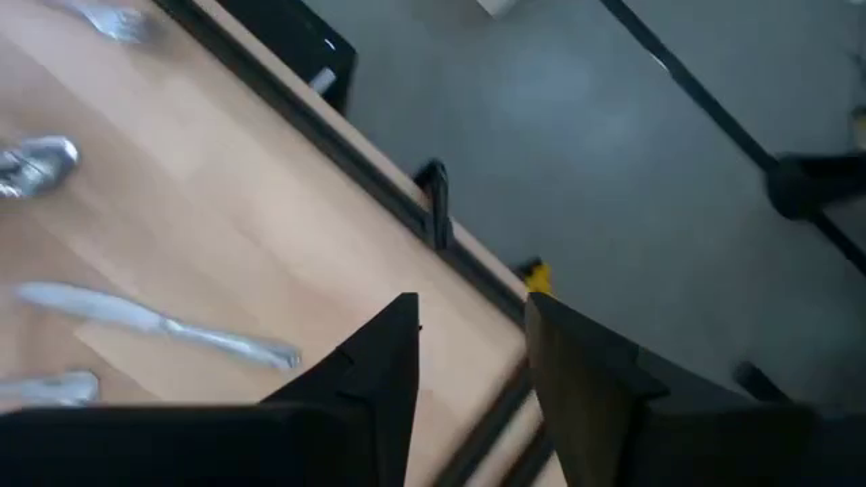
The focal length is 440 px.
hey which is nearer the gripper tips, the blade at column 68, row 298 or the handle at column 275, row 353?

the handle

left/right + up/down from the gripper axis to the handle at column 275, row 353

left 14.4 cm, down 16.7 cm

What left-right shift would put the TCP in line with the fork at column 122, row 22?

left 26.9 cm

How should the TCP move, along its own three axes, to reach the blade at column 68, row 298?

left 29.5 cm, down 10.6 cm, forward 21.0 cm

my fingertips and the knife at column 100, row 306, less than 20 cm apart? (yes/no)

no

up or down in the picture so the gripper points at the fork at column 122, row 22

up

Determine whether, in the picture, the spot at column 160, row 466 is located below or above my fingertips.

below

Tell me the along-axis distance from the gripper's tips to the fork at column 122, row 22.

31.1 cm

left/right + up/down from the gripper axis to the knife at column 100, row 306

left 27.4 cm, down 11.4 cm

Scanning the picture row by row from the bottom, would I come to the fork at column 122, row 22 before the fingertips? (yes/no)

no

